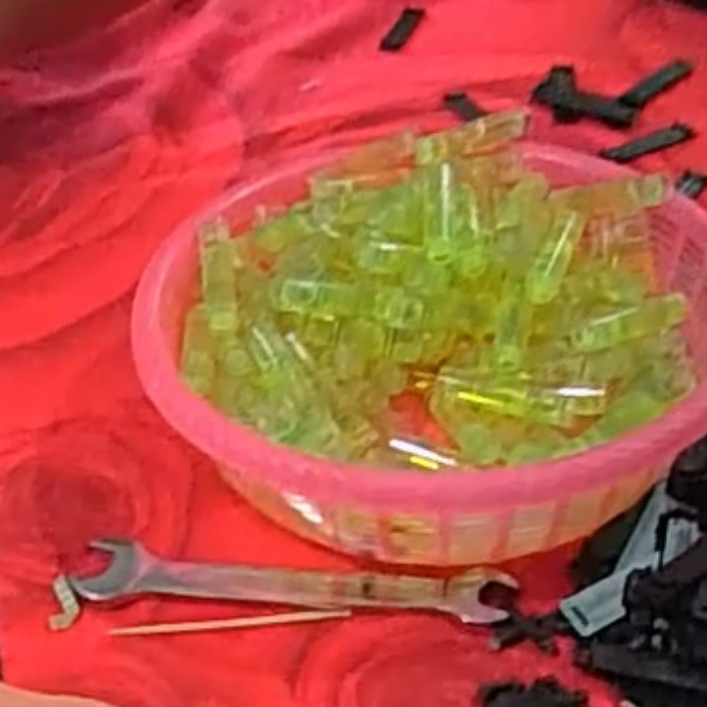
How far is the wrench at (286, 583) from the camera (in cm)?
32.5
